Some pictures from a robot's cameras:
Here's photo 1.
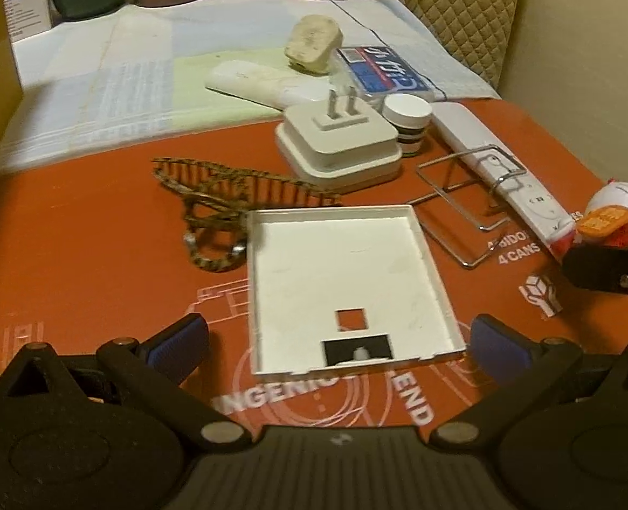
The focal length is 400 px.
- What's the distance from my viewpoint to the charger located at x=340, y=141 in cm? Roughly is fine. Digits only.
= 21
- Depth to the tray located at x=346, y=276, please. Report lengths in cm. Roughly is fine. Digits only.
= 19
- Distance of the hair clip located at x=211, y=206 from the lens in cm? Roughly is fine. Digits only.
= 20
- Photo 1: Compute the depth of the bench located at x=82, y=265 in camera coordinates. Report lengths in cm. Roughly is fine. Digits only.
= 18
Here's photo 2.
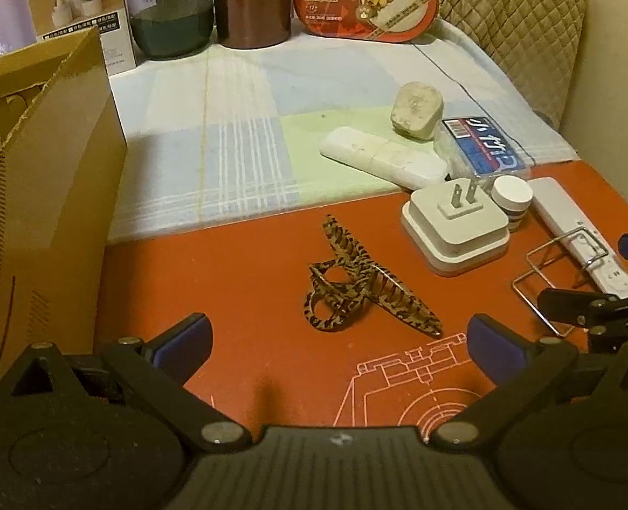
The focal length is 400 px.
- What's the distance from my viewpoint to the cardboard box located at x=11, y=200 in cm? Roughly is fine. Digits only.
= 14
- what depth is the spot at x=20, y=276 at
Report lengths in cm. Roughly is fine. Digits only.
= 14
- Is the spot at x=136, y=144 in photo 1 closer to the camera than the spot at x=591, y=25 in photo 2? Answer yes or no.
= Yes.
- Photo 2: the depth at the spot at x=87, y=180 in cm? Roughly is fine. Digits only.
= 24
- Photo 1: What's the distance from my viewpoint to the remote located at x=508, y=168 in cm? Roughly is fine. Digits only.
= 22
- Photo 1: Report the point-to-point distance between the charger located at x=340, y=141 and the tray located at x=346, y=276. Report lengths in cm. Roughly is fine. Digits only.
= 8
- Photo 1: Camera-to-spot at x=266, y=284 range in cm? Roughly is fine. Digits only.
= 18
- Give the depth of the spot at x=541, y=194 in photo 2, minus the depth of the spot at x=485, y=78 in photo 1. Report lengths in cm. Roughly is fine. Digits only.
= -48
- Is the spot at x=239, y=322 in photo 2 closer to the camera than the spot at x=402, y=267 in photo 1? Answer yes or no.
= No.
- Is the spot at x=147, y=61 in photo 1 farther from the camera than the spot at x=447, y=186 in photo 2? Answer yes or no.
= Yes.
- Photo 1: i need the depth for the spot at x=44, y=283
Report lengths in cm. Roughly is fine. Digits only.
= 17
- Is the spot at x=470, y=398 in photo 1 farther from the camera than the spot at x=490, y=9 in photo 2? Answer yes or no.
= No.
